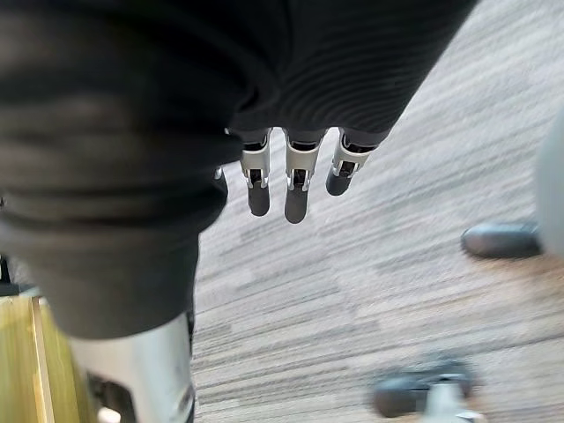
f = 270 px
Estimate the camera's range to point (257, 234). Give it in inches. 26.8
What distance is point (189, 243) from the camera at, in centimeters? 6.2
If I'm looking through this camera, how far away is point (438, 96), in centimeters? 51.1
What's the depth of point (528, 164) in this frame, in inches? 17.5
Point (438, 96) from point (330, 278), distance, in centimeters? 41.8
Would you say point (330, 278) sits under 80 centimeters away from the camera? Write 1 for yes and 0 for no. 1
